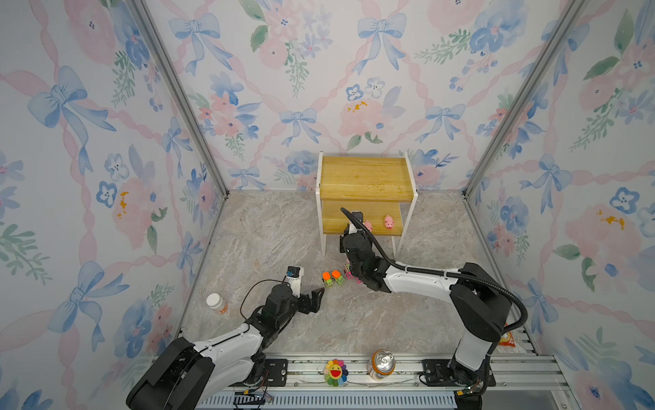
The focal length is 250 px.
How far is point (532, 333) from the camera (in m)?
0.870
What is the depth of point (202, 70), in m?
0.843
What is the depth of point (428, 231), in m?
1.084
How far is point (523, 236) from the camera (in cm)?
90.7
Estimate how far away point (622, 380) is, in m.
0.595
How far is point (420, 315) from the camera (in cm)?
86.7
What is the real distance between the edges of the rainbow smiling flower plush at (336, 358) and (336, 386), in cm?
7.1
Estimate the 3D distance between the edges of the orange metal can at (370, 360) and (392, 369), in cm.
6.3
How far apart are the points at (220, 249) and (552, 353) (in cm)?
119.5
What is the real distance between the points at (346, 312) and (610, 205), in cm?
76.3
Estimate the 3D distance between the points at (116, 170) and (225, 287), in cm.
49.9
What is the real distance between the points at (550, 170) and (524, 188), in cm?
11.7
